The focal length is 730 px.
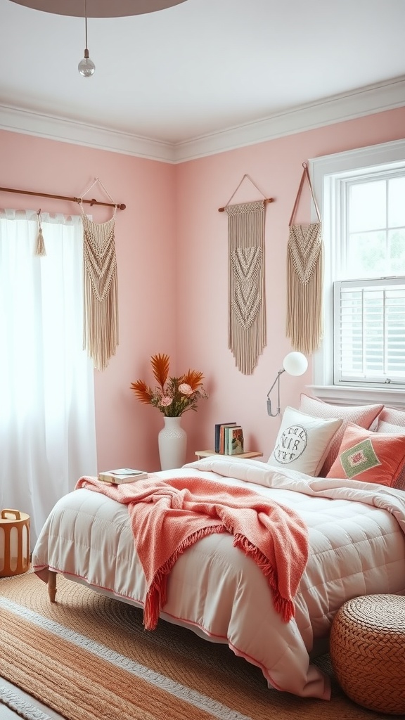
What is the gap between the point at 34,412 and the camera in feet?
15.5

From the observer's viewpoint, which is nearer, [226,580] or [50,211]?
[226,580]

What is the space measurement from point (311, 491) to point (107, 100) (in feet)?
8.87

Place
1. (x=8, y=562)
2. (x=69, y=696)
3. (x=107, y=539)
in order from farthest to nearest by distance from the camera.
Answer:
(x=8, y=562)
(x=107, y=539)
(x=69, y=696)

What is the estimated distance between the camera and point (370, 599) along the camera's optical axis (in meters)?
2.81

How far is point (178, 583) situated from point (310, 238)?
2555mm

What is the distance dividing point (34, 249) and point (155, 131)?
1.31 metres

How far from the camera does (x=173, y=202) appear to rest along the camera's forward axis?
5.69m

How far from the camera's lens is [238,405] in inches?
206

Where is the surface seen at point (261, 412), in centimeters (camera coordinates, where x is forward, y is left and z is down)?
(505, -41, 36)

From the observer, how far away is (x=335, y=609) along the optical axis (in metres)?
2.82

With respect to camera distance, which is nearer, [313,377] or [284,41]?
[284,41]

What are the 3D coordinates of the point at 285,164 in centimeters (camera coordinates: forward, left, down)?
(484, -56, -130)

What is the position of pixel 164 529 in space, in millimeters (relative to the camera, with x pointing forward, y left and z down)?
(3025, 160, 705)

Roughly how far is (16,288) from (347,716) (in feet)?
10.4

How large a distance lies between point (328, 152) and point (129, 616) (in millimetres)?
2994

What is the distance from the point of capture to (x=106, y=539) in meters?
3.30

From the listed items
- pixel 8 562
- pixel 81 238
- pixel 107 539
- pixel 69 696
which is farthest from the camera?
pixel 81 238

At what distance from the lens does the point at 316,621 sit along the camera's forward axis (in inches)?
108

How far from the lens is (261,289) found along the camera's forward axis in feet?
16.5

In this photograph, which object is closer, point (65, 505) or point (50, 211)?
point (65, 505)

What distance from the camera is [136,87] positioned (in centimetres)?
429

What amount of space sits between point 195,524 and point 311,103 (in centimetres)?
291
